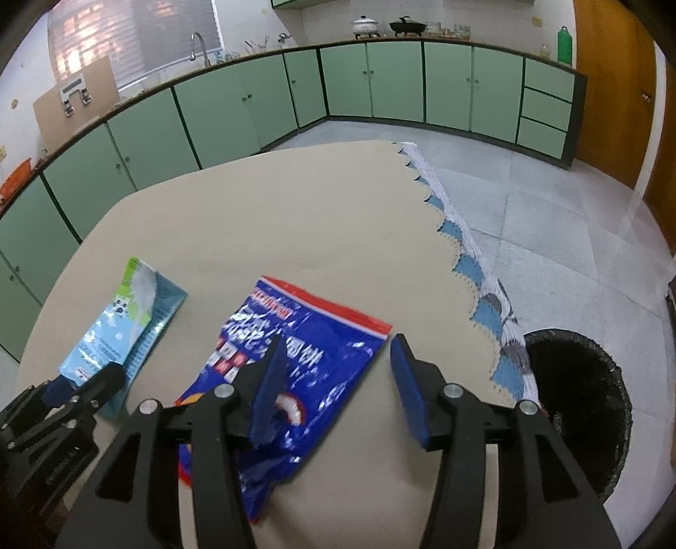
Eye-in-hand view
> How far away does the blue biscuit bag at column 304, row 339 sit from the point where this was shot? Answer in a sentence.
Looking through the camera, the blue biscuit bag at column 304, row 339 is about 13.5 cm away.
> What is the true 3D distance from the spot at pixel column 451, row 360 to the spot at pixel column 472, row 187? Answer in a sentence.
The spot at pixel column 472, row 187 lies at a distance from the spot at pixel column 451, row 360 of about 128.3 cm.
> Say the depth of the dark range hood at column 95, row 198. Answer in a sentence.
I can't find the dark range hood in this picture.
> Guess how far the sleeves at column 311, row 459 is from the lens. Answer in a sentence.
The camera can't see the sleeves from here.
